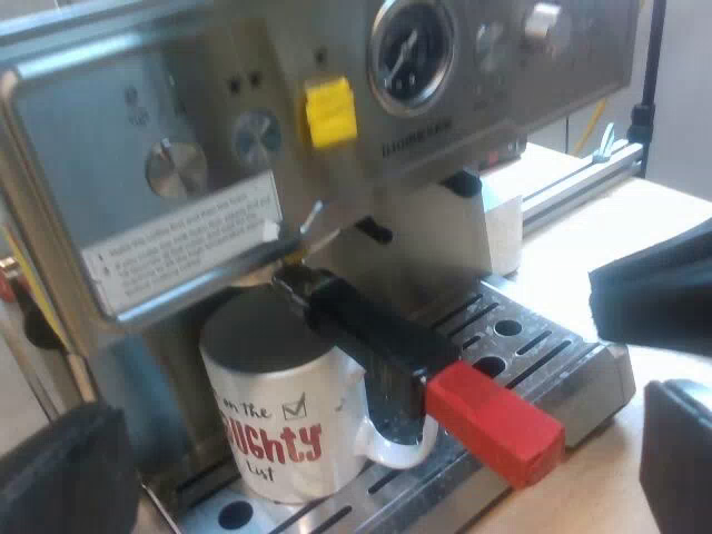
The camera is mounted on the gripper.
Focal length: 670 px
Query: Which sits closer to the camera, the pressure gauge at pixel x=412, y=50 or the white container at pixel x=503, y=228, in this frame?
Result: the pressure gauge
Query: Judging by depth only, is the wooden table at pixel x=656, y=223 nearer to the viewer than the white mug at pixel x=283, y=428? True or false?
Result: false
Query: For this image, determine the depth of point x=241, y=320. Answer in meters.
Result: 0.350 m
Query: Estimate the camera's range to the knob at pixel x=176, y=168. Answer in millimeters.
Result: 214 mm
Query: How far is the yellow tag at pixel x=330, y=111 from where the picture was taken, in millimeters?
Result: 239 mm
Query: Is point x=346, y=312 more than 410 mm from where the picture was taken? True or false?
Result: false
